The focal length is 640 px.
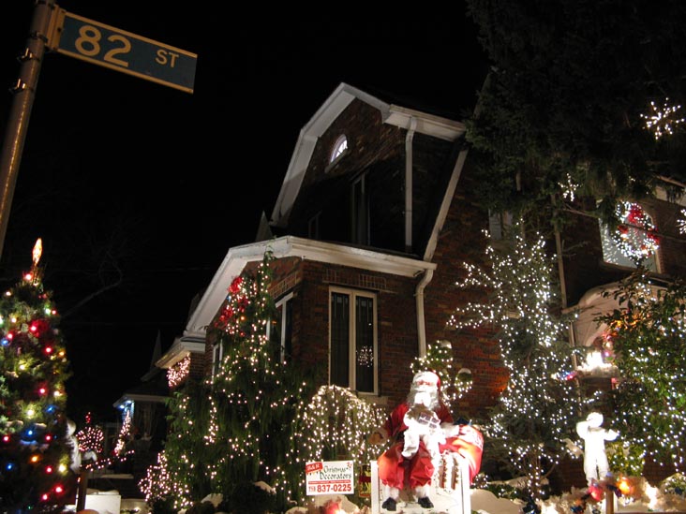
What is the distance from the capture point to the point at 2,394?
625 cm

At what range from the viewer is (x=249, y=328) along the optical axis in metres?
9.87

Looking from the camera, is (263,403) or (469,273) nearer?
(263,403)

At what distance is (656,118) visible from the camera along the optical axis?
9.09 meters

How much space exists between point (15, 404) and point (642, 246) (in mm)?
12354

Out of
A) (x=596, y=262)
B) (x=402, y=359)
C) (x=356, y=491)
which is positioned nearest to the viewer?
(x=356, y=491)

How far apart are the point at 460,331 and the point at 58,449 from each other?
6979 mm

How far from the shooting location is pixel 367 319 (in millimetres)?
10953

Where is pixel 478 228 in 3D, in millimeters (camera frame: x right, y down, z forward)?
(2568, -533, 12055)

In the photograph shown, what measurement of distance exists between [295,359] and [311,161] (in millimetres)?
7480

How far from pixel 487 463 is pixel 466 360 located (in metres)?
1.73

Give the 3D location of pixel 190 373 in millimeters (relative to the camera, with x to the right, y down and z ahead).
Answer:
(-3800, 2899, 15859)

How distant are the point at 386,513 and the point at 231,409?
3347 millimetres

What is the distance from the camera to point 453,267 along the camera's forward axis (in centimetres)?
1158

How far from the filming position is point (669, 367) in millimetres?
9516

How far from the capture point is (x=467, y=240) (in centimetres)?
1184

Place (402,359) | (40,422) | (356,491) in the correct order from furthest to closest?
(402,359) → (356,491) → (40,422)

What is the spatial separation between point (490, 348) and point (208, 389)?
16.3 ft

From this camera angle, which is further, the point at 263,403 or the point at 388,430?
the point at 263,403

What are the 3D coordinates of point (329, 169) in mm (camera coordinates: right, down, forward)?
(-324, -2076, 15141)

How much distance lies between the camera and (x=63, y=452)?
21.0 feet

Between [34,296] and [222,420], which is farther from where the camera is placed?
[222,420]

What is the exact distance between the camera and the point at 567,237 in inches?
516
